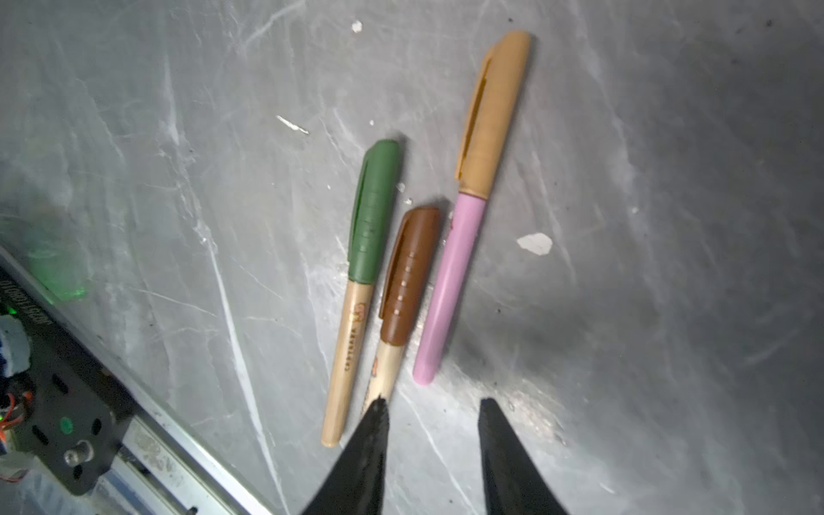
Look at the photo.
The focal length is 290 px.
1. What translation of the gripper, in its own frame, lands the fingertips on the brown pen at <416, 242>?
left by 0.4 centimetres, up by 3.6 centimetres and forward by 4.7 centimetres
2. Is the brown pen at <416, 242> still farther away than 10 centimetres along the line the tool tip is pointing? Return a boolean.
false
